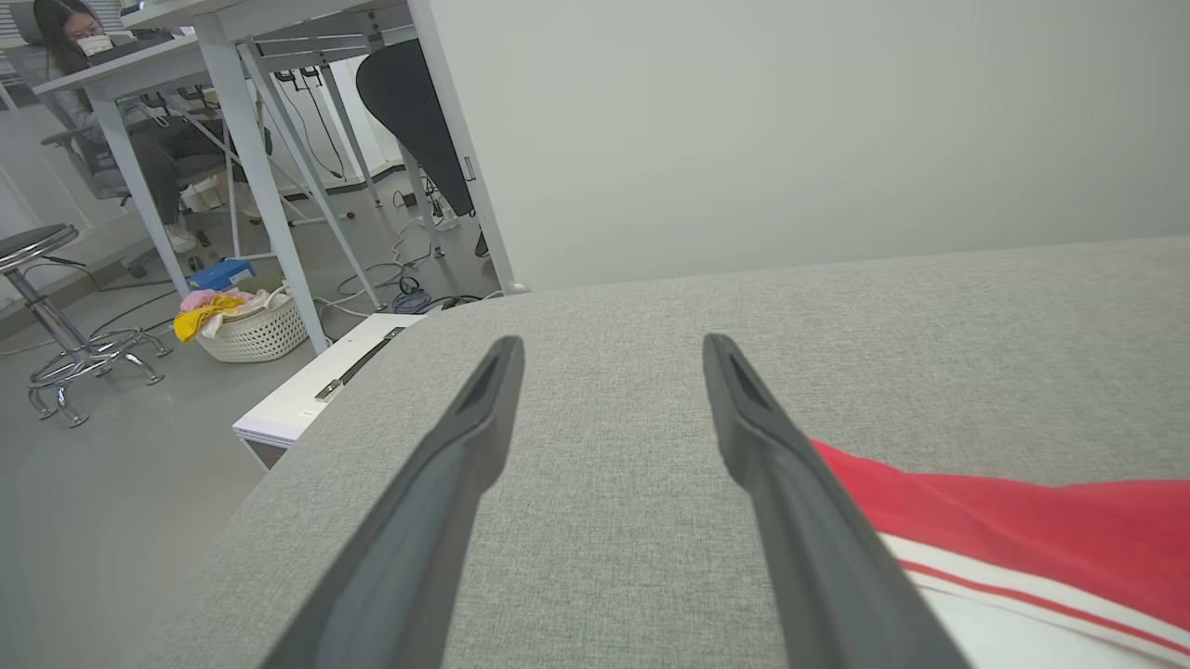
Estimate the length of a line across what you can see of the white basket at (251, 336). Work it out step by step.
Actual size ≈ 13.0 cm
Edges: (245, 316), (259, 361)
Size in the image = √((259 − 245)² + (361 − 316)²) = 47 px
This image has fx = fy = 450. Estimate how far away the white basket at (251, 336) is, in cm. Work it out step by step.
Distance from the camera = focal length × actual size / size in the image = 450 × 13.0 / 47 = 124.5 cm
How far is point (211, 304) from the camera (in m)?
1.237
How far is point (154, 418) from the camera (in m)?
1.163
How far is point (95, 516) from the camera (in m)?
0.898
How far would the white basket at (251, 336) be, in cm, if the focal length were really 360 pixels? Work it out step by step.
Distance from the camera = focal length × actual size / size in the image = 360 × 13.0 / 47 = 99.6 cm
